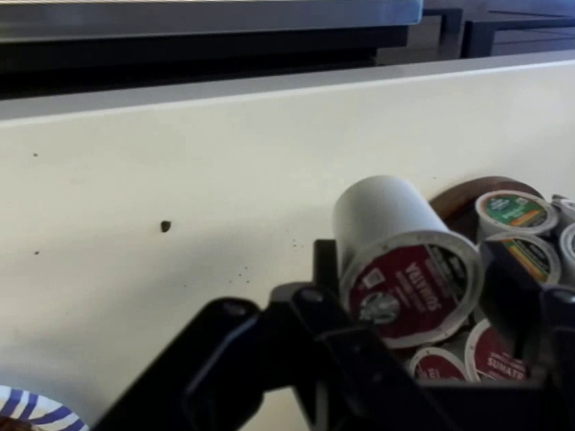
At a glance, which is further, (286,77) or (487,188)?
(487,188)

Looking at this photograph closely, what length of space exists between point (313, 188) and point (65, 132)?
0.132 meters

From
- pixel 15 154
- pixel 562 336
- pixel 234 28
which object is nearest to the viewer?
pixel 562 336

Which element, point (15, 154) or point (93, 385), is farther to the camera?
point (93, 385)

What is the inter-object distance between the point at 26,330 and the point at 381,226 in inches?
7.22

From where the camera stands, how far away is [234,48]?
0.285 metres

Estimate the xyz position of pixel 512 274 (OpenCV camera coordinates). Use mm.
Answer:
(63, 16, 136)

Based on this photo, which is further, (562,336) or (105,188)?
(105,188)

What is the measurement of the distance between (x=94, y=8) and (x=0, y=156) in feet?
0.280

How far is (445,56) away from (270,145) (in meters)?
0.188

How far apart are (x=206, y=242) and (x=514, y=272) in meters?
0.171

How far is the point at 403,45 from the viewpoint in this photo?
0.351 m

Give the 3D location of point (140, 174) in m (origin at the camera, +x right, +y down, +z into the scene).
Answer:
(-0.069, -0.019, 0.240)

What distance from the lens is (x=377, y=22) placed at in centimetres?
32.4

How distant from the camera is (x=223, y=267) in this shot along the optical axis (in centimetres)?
28.2

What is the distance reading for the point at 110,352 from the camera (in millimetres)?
268

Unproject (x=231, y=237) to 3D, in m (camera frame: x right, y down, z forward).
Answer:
(-0.030, 0.012, 0.277)

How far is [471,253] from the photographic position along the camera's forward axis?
0.494 ft

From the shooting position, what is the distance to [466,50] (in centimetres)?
46.3

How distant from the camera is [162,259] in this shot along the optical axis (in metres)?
0.262

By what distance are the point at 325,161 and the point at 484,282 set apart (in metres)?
0.147

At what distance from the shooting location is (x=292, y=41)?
0.300m

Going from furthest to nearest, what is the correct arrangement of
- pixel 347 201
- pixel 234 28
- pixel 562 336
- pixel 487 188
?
1. pixel 487 188
2. pixel 234 28
3. pixel 347 201
4. pixel 562 336
